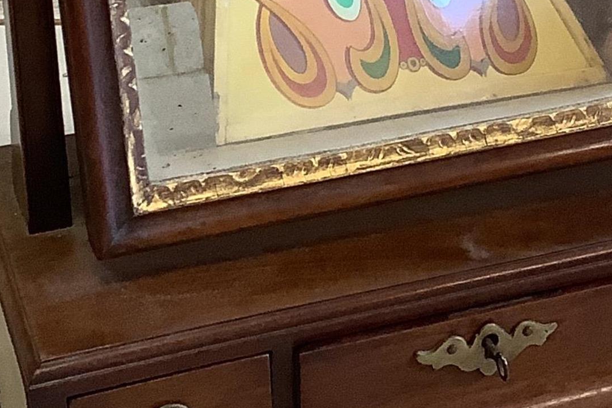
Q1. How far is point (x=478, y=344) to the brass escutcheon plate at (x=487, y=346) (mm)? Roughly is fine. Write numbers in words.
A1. four millimetres

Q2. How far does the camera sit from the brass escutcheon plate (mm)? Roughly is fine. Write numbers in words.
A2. eight hundred fifty-eight millimetres

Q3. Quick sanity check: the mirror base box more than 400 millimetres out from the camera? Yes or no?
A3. yes

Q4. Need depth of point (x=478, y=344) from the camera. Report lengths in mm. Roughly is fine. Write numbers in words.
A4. eight hundred fifty-seven millimetres

